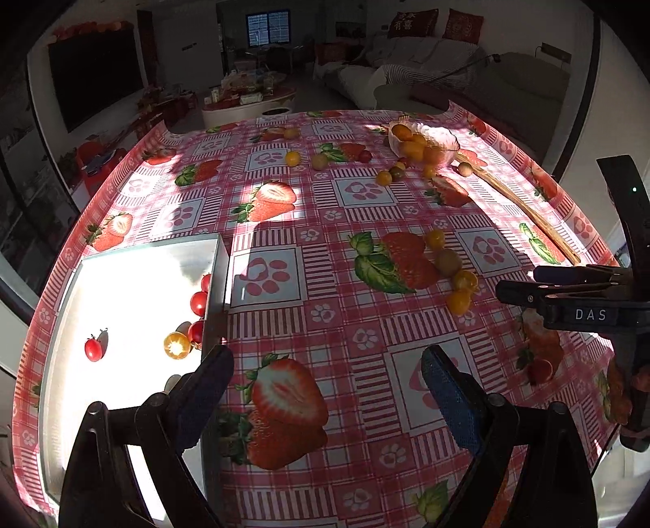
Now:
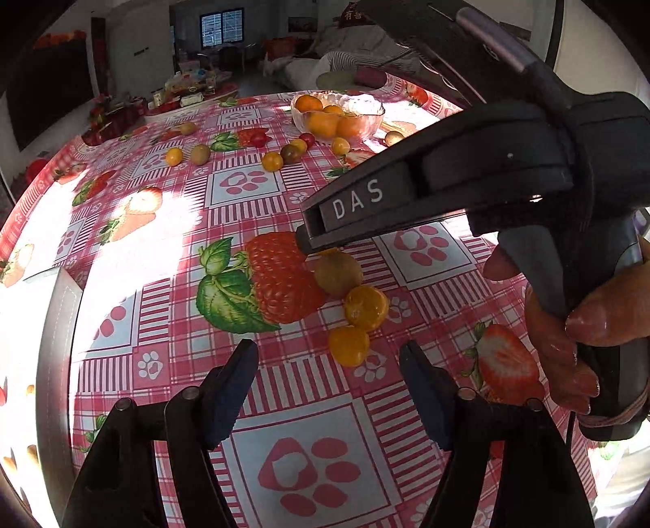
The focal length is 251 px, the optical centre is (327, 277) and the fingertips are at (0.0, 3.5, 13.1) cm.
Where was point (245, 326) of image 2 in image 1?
[394, 289]
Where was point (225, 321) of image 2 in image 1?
[380, 286]
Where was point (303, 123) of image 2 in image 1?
[399, 148]
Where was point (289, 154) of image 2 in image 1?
[396, 174]
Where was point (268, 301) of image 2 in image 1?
[405, 275]
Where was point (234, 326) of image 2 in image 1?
[387, 289]
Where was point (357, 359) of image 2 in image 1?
[464, 309]
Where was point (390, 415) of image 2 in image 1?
[478, 346]
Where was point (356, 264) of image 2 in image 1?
[458, 257]
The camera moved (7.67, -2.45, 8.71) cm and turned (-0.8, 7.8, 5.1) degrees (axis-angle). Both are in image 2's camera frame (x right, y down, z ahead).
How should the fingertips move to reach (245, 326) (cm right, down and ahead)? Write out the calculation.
Same point in image 1: (394, 289)
Lens distortion: small
With the camera's turn undone = (394, 289) rotated by (0.8, -7.8, -5.1) degrees = (359, 281)
Disparity in x = 359 - 245 = 114 px
Pixels from centre = 359 - 327 = 32 px
Depth = (focal length × move right - pixels from centre × move ahead) / disparity = (251 × 7.67 - 32 × 8.71) / 114 = (1925.17 - 278.72) / 114 = 1646.45 / 114 = 14.4 cm
Right of the camera ≈ -5.0 cm
Down from the camera ≈ 3.0 cm
From the fingertips = (right, down, depth) - fingertips = (-5.0, 3.0, 14.4) - (0.0, 3.5, 13.1) = (-5.0, -0.5, 1.3) cm
Between the fingers? no
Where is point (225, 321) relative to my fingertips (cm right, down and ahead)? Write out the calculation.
Same point in image 1: (380, 286)
Lens distortion: too large to triangulate
Depth ≈ 13.7 cm
Right of the camera ≈ -6.0 cm
Down from the camera ≈ 2.6 cm
From the fingertips = (right, down, depth) - fingertips = (-6.0, 2.6, 13.7) - (0.0, 3.5, 13.1) = (-6.0, -0.9, 0.6) cm
Between the fingers? no
